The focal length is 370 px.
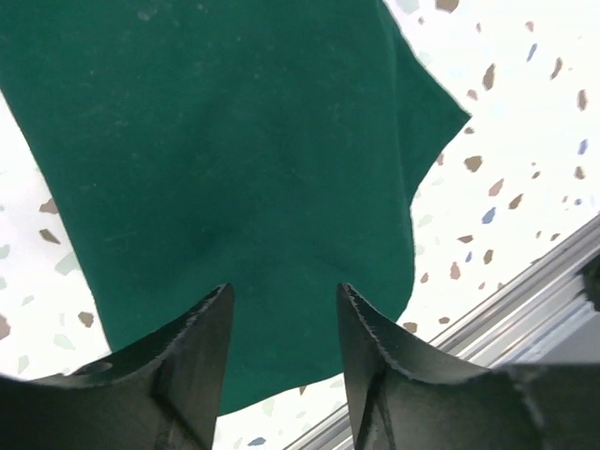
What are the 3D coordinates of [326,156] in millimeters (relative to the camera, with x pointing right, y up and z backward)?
(12, 42, -214)

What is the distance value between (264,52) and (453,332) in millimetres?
316

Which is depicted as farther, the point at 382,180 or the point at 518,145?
the point at 518,145

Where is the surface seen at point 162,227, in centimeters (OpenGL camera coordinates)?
(-7.7, 0.0, -19.6)

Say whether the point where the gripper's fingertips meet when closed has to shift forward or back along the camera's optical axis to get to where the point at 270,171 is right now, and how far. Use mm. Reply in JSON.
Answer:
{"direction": "forward", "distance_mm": 57}

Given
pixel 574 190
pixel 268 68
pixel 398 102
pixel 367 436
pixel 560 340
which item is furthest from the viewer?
pixel 560 340

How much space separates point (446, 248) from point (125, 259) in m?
0.263

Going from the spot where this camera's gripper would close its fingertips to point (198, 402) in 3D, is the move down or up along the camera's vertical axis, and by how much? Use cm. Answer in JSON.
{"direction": "down", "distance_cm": 2.1}

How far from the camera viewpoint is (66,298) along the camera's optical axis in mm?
235

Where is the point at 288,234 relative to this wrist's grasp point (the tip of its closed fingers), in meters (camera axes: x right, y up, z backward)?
(-0.003, 0.020, -0.075)

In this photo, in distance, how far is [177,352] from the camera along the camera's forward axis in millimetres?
82

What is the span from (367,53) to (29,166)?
203 mm

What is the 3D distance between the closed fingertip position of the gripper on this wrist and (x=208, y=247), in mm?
79

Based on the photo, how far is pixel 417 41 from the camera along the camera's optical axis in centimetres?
26.3

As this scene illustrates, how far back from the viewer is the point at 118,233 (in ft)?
0.625

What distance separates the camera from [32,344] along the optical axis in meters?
0.236

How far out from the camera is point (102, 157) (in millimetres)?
177

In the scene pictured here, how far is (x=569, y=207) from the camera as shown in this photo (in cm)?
37.2

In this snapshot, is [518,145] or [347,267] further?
[518,145]

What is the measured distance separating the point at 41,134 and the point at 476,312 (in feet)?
1.257

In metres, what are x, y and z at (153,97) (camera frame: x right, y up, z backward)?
(-0.074, 0.064, -0.176)

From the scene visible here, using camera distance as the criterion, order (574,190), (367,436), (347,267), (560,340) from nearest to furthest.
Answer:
1. (367,436)
2. (347,267)
3. (574,190)
4. (560,340)

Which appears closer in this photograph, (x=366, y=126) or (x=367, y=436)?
(x=367, y=436)

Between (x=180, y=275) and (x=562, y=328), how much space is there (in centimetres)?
43.7

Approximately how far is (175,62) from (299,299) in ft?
0.508

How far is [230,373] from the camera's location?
23.7 cm

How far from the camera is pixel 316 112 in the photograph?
0.670 ft
